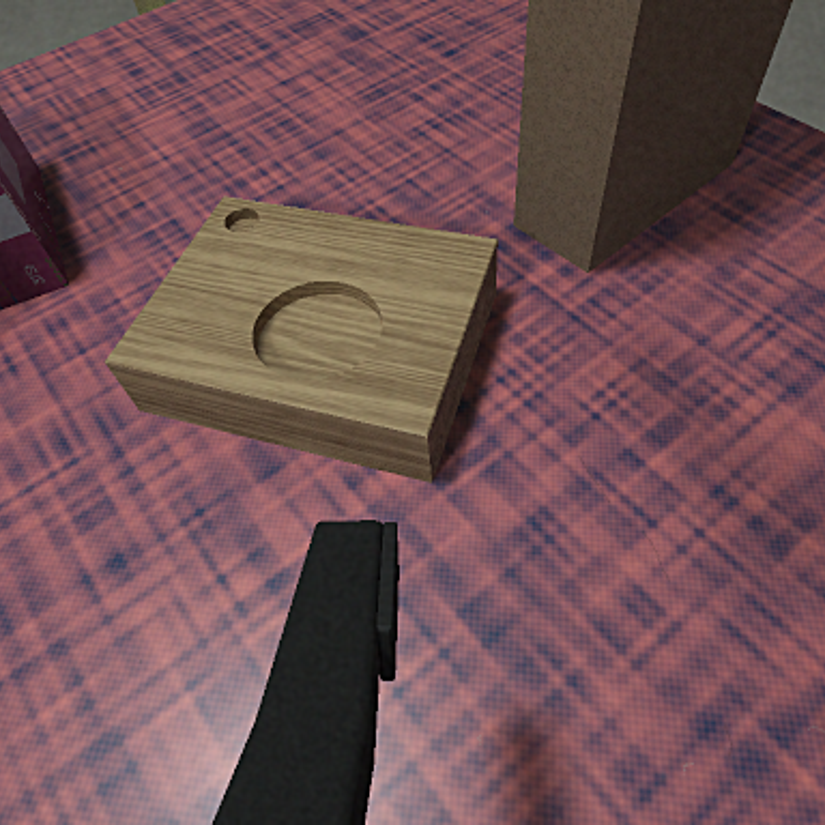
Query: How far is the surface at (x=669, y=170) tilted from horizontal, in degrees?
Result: Approx. 90°.
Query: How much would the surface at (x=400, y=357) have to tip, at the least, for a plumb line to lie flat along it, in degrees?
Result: Approx. 90°.
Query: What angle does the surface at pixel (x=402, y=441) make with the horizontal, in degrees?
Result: Approx. 89°.
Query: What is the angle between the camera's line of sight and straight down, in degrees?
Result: Approx. 35°.
